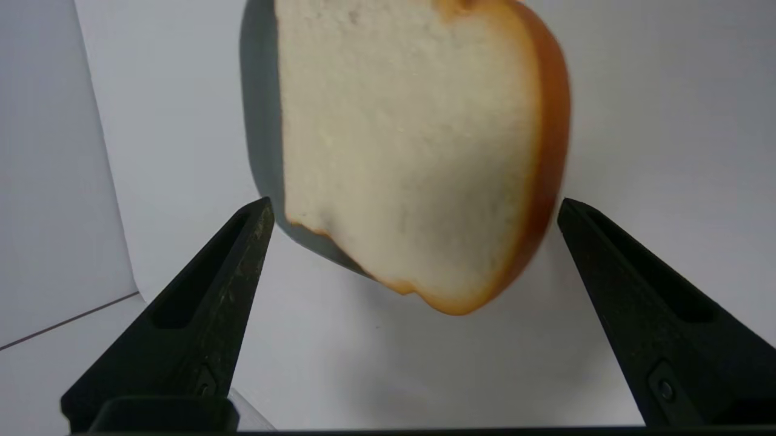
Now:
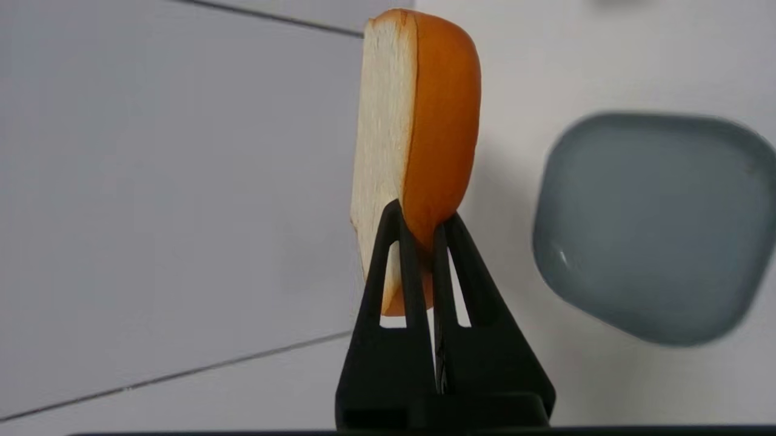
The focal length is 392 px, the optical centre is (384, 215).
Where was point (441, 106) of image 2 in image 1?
moved
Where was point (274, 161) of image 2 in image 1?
out of view
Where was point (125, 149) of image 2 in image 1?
out of view
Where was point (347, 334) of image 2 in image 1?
[112, 297]
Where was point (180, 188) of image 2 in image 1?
out of view
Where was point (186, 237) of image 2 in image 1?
out of view
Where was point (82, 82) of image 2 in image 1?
out of view
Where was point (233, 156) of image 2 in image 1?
out of view
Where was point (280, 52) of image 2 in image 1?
out of view
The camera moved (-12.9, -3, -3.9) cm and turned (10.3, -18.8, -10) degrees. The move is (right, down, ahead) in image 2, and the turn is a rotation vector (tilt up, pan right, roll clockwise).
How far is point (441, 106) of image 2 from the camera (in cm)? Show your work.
Match in image 1: it moved, so can't triangulate
Depth by eye ~ 10.1 cm
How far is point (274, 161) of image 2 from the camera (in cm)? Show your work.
Match in image 1: out of view, so can't triangulate
Depth by eye ~ 44.2 cm
